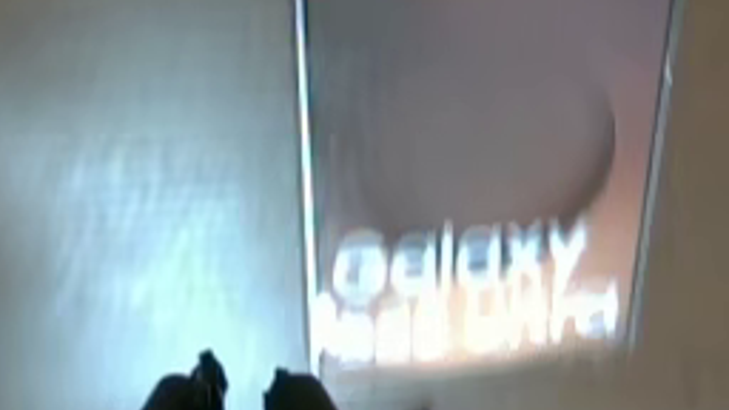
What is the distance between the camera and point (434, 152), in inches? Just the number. 8
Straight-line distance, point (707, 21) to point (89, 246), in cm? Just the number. 14
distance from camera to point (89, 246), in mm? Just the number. 197
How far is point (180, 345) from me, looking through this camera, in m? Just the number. 0.22
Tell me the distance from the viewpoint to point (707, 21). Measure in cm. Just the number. 21
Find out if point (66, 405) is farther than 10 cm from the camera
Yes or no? Yes
